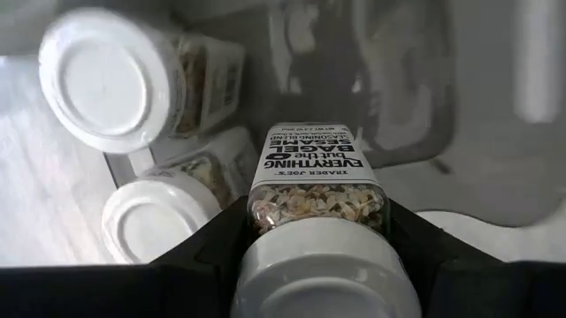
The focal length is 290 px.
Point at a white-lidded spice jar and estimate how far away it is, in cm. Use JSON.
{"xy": [315, 181], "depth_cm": 8.3}
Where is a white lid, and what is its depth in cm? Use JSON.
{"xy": [109, 67], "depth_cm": 9.3}
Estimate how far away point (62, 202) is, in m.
0.24
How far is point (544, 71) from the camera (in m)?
0.17
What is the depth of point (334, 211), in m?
0.07
